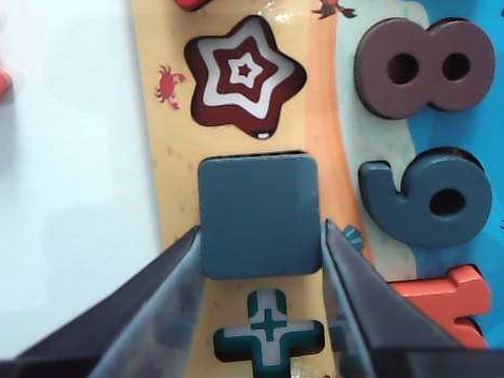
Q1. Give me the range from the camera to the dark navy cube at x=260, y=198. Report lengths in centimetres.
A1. 11.5 centimetres

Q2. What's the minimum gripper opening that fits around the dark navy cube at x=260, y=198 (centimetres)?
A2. 2.8 centimetres

